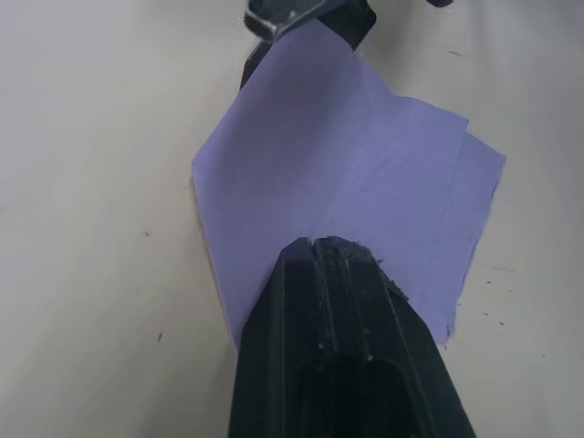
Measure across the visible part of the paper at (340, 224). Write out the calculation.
Actual size ≈ 8.3 cm
Edge pixels: (209, 137), (455, 301)
Apparent size = √((455 - 209)² + (301 - 137)²) = 296 px
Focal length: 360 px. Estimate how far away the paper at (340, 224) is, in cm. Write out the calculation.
Distance = focal length · actual size / apparent size = 360 · 8.3 / 296 = 10.1 cm
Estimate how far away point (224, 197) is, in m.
0.092
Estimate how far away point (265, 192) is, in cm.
9.6
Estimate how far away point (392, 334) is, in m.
0.061
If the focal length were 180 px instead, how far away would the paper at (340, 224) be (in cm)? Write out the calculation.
Distance = focal length · actual size / apparent size = 180 · 8.3 / 296 = 5.0 cm
